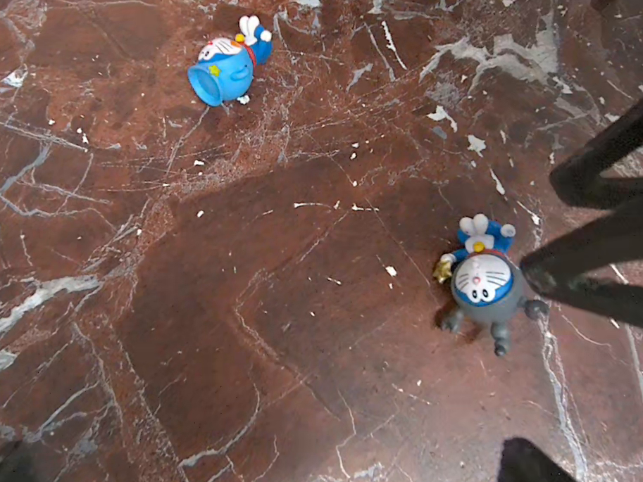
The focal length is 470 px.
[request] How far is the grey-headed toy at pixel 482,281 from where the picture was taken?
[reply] 219 millimetres
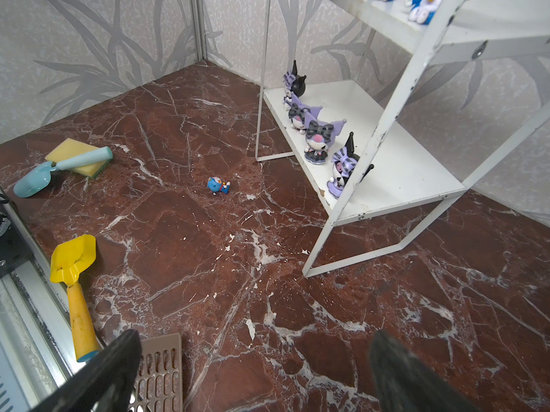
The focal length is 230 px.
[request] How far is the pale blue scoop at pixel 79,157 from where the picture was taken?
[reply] 447 millimetres
